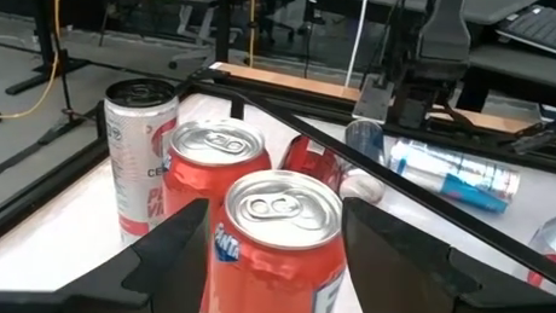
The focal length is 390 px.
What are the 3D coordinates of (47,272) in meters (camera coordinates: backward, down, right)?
(-0.321, 0.101, -0.200)

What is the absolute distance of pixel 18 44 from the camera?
310.6cm

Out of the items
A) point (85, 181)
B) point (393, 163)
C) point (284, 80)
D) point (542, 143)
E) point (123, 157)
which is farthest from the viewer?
point (284, 80)

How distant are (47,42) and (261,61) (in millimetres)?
1642

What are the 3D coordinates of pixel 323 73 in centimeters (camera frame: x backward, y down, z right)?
(-323.2, -68.3, 35.8)

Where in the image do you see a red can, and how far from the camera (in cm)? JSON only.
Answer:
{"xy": [278, 250], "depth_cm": 15.9}

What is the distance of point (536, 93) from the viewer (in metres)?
0.759

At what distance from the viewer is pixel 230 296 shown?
0.173m

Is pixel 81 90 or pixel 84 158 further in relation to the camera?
pixel 81 90

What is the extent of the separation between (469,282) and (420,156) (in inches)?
17.27

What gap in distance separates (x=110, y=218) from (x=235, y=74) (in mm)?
454

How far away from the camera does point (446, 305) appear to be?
0.064 m

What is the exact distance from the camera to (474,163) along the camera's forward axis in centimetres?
47.2

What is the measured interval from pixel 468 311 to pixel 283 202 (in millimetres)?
122

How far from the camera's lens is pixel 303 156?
1.357 feet

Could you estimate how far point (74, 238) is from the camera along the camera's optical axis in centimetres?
35.9

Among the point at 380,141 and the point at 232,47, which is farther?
the point at 232,47

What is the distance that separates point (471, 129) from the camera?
608mm
